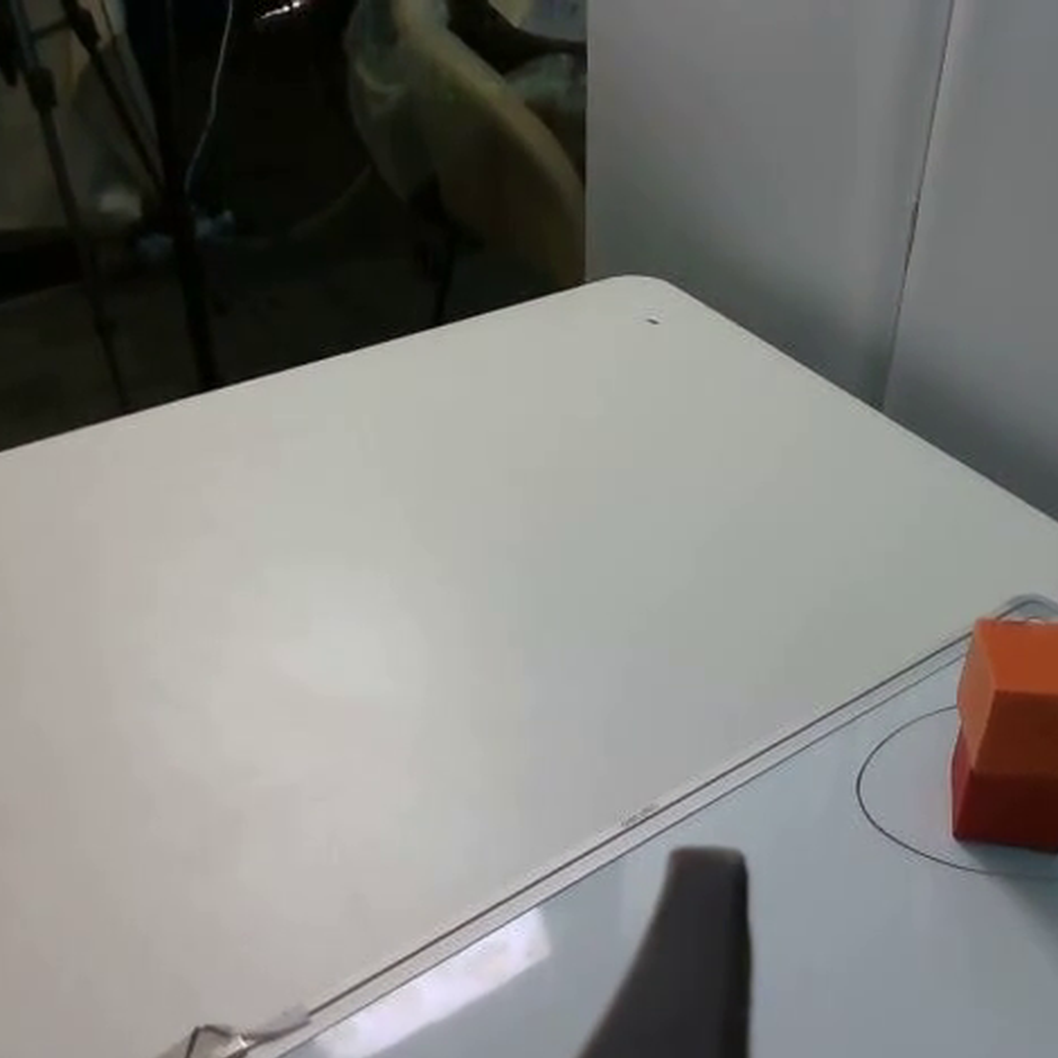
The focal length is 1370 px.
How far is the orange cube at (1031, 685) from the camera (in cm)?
60.8
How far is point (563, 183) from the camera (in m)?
1.979
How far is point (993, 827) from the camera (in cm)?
64.0
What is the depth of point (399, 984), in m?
0.574
